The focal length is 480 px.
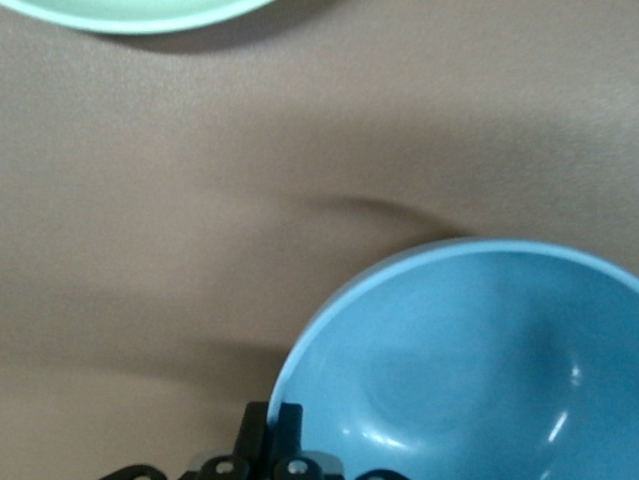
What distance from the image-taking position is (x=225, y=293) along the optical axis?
7.46 inches

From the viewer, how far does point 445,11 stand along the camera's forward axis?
0.537 feet

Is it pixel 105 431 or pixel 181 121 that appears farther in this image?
pixel 105 431

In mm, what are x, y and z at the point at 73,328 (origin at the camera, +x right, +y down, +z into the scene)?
(-102, 37, 193)

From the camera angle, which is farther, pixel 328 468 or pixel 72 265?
pixel 72 265

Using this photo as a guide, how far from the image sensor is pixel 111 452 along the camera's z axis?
0.687 ft

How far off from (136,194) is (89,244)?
0.093 ft

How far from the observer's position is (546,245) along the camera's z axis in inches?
5.18

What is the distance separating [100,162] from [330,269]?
95 mm

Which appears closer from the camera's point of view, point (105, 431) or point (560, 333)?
point (560, 333)

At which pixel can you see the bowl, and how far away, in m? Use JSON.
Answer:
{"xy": [497, 387], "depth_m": 0.189}

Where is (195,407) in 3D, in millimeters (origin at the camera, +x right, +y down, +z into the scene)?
(-54, 73, 203)

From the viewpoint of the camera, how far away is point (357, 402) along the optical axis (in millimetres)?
190

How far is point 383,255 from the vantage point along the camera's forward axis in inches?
7.32

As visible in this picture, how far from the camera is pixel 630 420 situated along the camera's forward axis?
0.16 m

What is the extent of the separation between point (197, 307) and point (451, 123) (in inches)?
4.69

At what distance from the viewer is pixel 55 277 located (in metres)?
0.19

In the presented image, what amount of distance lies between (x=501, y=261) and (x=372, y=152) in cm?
5.9
